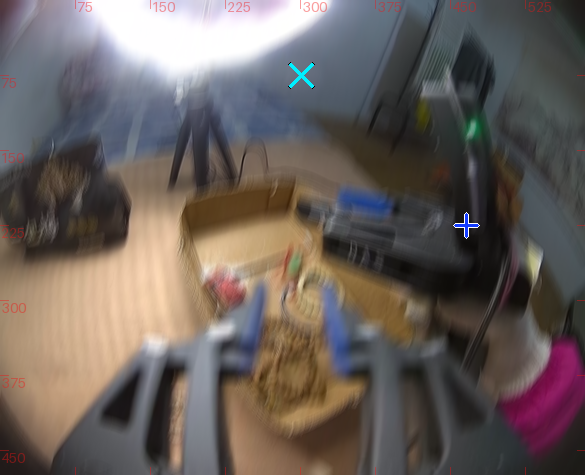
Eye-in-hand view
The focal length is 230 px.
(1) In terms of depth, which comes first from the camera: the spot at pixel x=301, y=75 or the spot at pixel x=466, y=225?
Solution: The spot at pixel x=466, y=225.
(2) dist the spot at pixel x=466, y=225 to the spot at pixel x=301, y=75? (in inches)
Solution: Roughly 68.4 inches.
